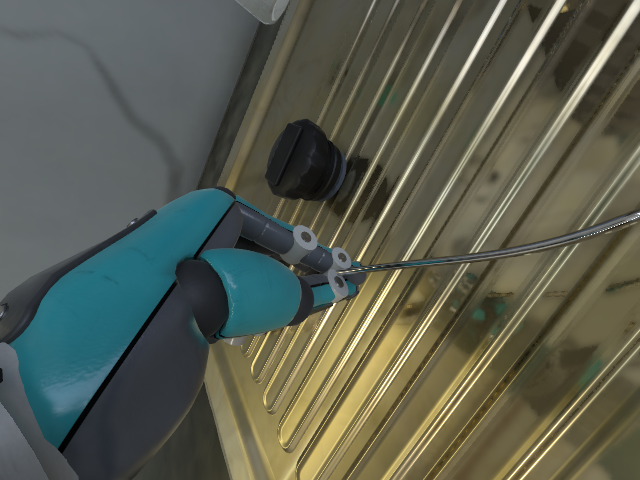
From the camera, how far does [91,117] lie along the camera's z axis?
1.085 feet

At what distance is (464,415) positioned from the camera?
0.114 metres

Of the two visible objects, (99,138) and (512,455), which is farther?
(99,138)

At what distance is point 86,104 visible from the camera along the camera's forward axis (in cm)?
32.4

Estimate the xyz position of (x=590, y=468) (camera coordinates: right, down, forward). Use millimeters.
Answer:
(80, 68, 85)

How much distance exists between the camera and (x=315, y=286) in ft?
0.291

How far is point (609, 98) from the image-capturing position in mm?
100

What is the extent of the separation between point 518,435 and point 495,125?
0.123 m

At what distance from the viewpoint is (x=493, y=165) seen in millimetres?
124

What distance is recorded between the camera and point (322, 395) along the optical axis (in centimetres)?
16.9

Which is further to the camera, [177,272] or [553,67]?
[553,67]

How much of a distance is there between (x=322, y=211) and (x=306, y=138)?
56 mm

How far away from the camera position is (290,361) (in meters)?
0.196

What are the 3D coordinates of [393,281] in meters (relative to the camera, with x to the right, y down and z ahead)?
(0.039, 0.022, 0.151)

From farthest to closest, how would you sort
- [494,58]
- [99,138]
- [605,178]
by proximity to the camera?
[99,138] → [494,58] → [605,178]

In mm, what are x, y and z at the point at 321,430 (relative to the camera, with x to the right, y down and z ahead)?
(1, 108, 163)

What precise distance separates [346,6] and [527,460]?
0.311 m

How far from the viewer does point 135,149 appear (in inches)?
14.42

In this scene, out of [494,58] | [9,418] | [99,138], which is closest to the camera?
[9,418]

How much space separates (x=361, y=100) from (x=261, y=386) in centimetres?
22.1

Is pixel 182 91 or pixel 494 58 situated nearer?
pixel 494 58

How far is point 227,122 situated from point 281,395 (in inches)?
13.47

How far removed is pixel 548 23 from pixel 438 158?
6.6cm
